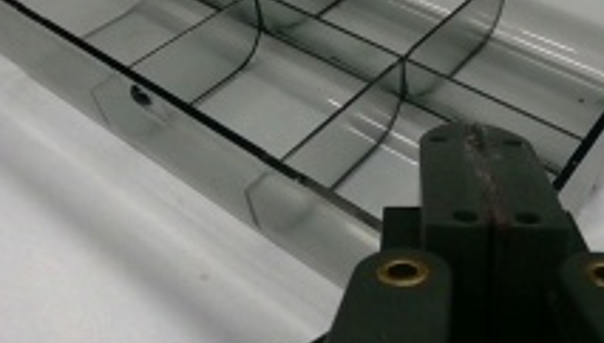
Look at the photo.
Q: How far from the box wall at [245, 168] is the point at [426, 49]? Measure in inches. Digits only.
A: 2.9
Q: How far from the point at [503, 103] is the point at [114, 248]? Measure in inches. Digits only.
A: 4.7
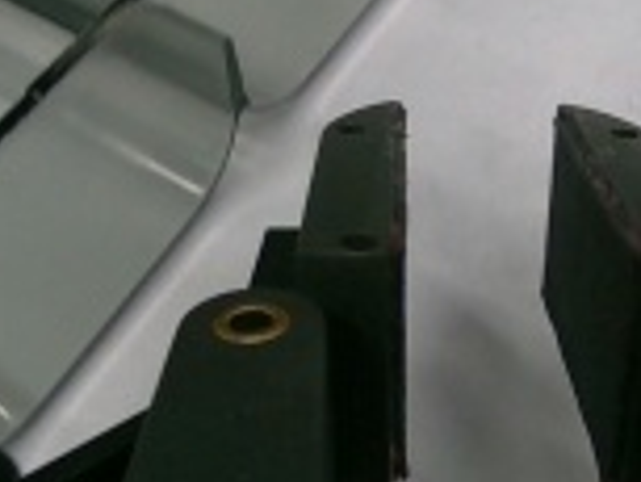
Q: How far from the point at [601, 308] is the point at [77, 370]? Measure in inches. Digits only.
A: 2.8
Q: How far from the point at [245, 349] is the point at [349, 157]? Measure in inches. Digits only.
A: 1.1
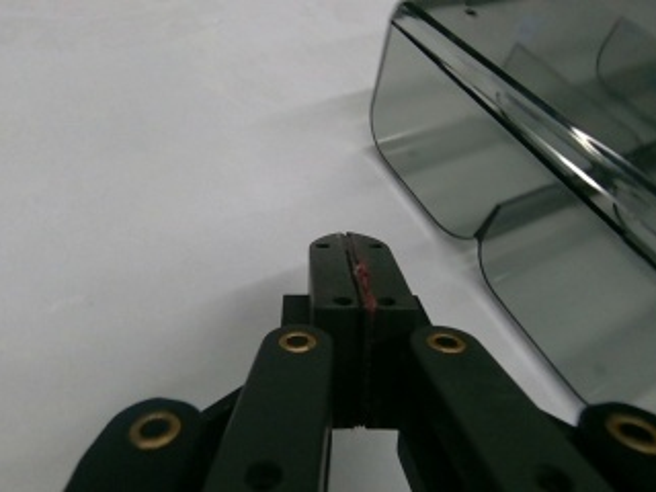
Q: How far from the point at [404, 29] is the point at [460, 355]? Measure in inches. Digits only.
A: 3.9
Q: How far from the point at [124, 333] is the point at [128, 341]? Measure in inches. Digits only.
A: 0.1
